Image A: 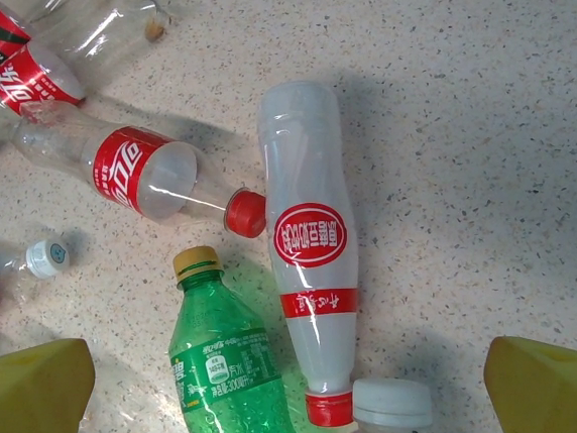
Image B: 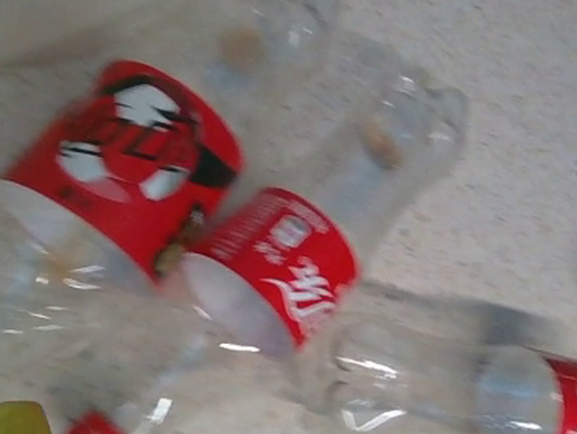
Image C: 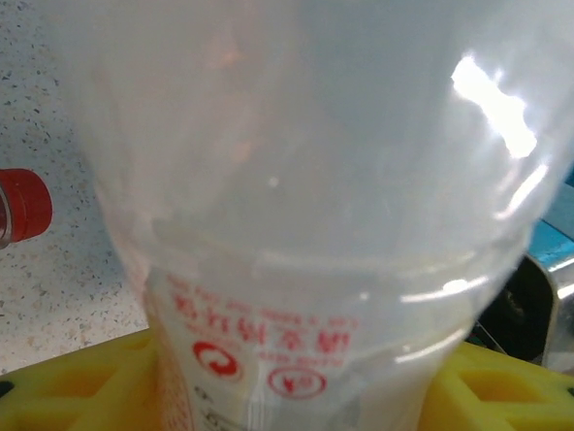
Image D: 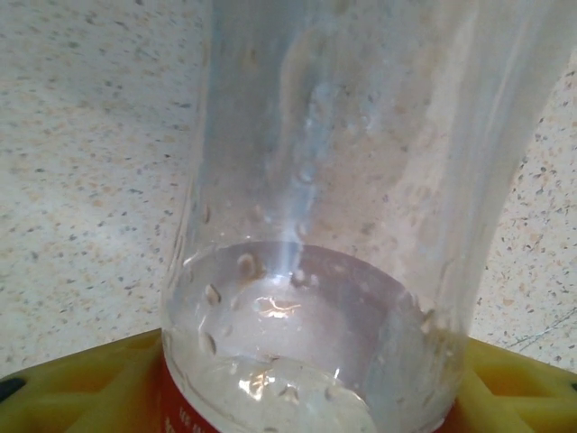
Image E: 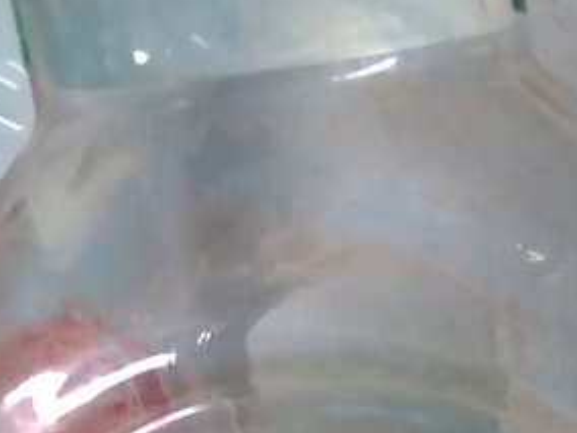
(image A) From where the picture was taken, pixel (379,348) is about 24.9 cm away.
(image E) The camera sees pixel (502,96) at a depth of 22.5 cm.
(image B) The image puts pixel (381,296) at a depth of 32.7 cm.
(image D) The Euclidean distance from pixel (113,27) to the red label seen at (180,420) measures 15.3 cm.
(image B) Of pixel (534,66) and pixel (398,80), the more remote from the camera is pixel (534,66).
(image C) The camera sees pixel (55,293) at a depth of 19.2 cm.
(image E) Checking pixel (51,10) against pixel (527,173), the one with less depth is pixel (527,173).
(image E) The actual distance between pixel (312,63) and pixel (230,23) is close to 2.9 cm.
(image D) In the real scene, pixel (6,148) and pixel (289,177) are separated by 13.3 cm, point to point.
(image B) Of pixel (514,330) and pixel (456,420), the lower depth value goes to pixel (456,420).
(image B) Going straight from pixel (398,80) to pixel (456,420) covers 20.4 cm.
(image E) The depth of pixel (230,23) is 25.4 cm.
